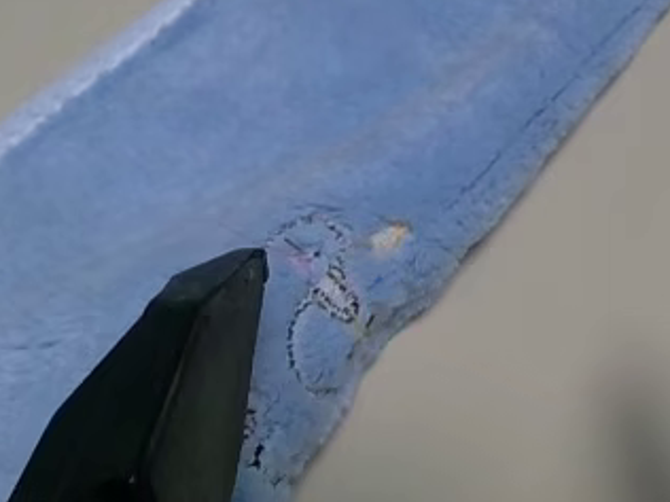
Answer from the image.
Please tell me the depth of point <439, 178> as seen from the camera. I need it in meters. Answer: 0.152
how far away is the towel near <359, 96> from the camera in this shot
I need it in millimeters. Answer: 174
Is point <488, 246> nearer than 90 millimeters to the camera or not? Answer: No
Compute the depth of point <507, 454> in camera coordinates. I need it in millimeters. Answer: 152
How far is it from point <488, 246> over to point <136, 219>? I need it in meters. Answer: 0.071
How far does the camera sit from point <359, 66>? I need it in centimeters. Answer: 17.8
